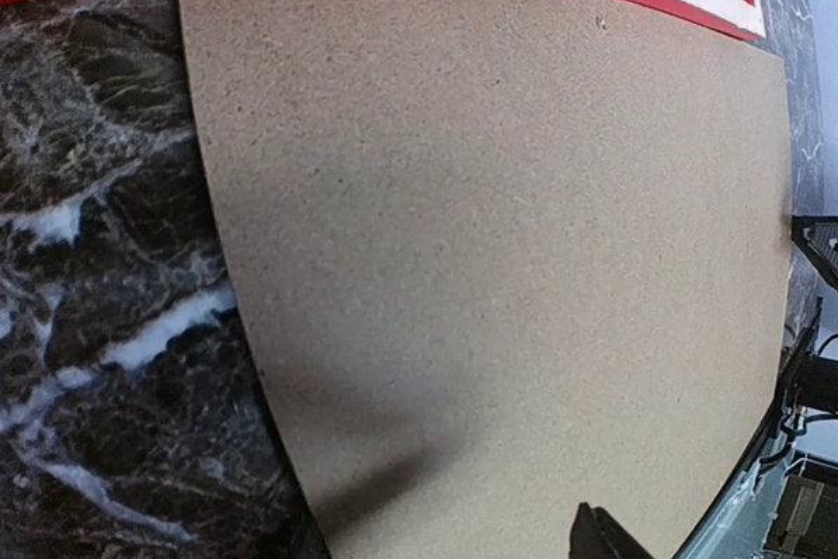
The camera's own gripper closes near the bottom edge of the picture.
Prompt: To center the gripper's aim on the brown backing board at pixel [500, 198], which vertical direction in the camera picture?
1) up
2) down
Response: 1

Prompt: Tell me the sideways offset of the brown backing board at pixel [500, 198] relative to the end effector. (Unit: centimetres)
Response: 1.2 centimeters to the right

